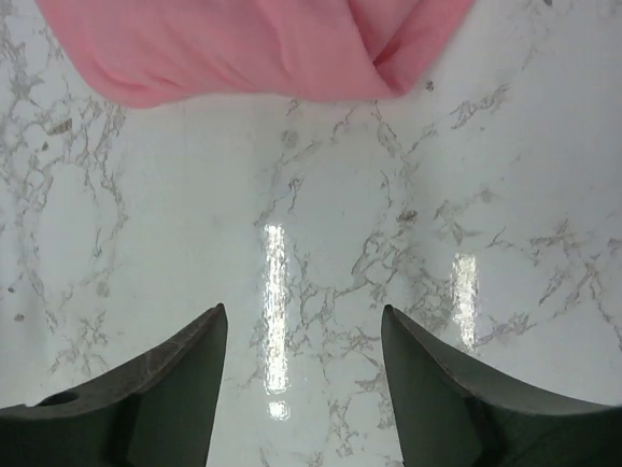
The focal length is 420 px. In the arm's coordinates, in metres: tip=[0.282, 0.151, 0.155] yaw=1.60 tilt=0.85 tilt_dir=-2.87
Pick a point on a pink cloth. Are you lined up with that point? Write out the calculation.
Pink cloth: pixel (145, 53)
Spot straight below the gripper: (359, 279)
Error right in the picture ≈ -0.141 m
Error up in the picture ≈ 0.156 m
Picture right, in the arm's axes = (cos(yaw), sin(yaw)) = (cos(1.60), sin(1.60)) = (-0.029, 1.000)
Picture up, in the arm's axes = (-sin(yaw), cos(yaw)) = (-1.000, -0.029)
Move = error right × picture right + error up × picture up = -0.141 × (-0.029, 1.000) + 0.156 × (-1.000, -0.029) = (-0.152, -0.146) m
Target = tip + move = (0.282, 0.151) + (-0.152, -0.146) = (0.130, 0.005) m
Length of the move = √((-0.152)² + (-0.146)²) = 0.211 m
Lined up (within 0.02 m)? 0.211 ≥ 0.02, so no
